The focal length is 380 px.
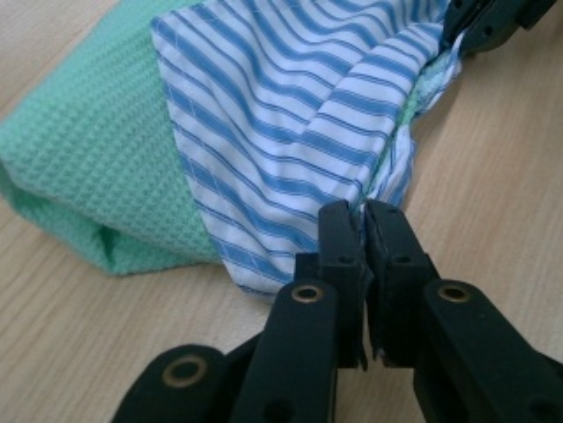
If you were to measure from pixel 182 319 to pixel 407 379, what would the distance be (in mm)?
67

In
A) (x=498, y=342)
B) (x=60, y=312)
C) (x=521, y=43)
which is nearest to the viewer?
(x=498, y=342)

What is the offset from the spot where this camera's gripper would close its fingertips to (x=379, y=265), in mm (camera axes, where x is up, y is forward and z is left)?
(-4, -31, -1)

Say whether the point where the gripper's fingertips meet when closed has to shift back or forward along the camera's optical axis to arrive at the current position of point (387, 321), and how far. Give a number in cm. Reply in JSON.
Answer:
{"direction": "back", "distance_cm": 3.5}

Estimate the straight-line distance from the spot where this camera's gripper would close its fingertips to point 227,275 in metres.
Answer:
0.039

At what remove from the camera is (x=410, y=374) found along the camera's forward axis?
0.102 metres

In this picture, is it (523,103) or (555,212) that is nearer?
(555,212)

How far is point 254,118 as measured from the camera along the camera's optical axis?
0.119 metres

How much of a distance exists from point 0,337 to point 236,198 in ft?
0.275

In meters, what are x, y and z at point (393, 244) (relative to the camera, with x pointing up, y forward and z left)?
(-0.007, 0.079, -0.024)

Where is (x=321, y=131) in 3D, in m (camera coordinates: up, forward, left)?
(0.023, 0.108, -0.012)

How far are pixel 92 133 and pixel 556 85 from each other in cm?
16.6

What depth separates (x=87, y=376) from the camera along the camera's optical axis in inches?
4.42

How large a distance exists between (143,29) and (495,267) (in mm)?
131

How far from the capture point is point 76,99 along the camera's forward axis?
105mm

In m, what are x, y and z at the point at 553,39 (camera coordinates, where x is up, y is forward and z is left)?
(0.073, 0.152, -0.116)

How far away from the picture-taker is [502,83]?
144 millimetres

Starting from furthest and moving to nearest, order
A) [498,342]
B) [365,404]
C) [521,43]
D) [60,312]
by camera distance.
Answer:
1. [521,43]
2. [60,312]
3. [365,404]
4. [498,342]

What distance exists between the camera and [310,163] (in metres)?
0.107

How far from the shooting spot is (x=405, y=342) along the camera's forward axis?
7.7 cm

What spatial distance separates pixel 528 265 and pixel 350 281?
0.073 meters

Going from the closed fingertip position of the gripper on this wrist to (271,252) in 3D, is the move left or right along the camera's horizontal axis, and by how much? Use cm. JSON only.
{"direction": "left", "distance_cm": 2.3}

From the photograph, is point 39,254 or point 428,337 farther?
point 39,254

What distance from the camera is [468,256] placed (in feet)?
0.379

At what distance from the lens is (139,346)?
11.4cm
